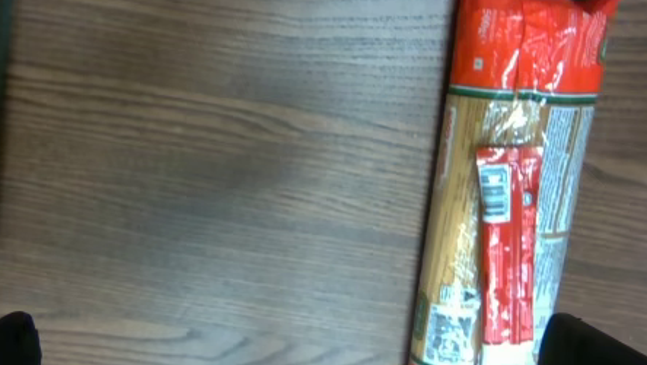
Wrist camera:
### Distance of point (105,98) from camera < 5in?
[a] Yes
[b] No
b

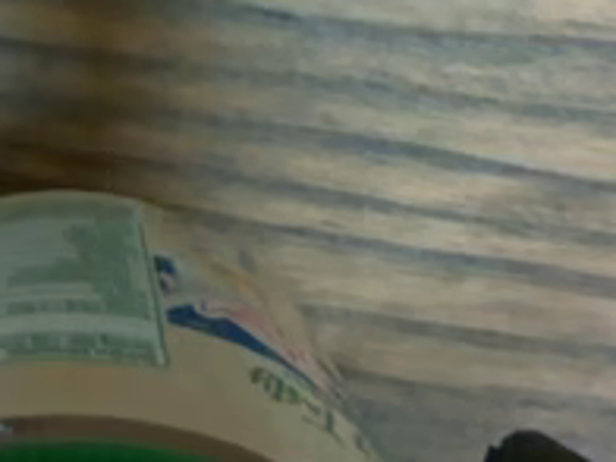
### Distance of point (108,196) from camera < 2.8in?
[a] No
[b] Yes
a

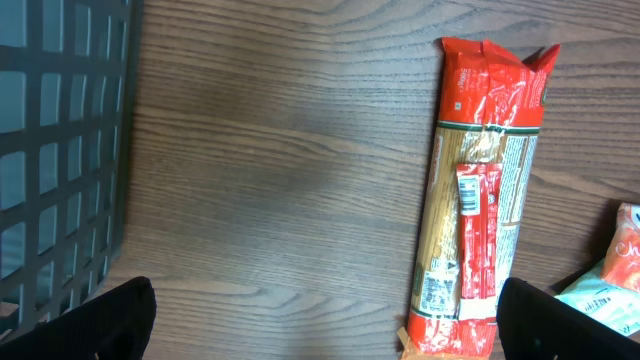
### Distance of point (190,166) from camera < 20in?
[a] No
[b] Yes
b

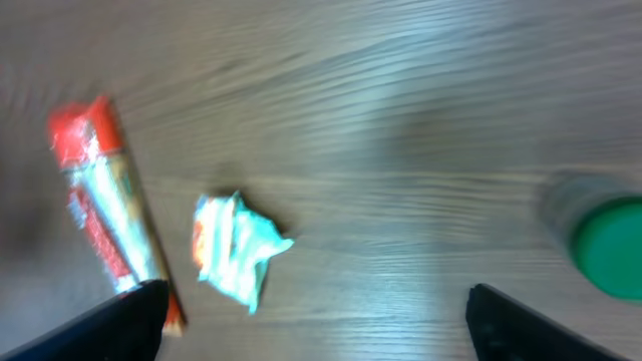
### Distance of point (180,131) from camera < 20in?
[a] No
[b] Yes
b

